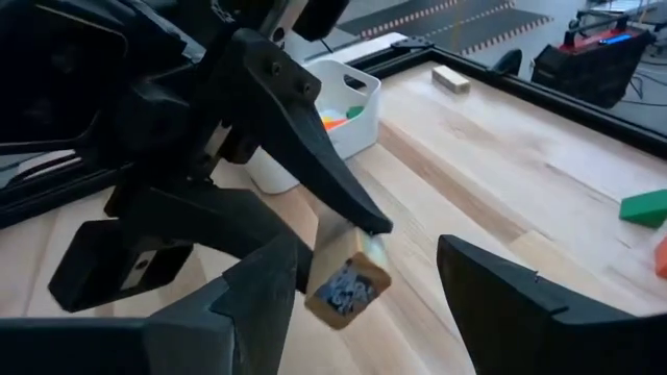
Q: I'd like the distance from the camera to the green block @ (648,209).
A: 12 inches.
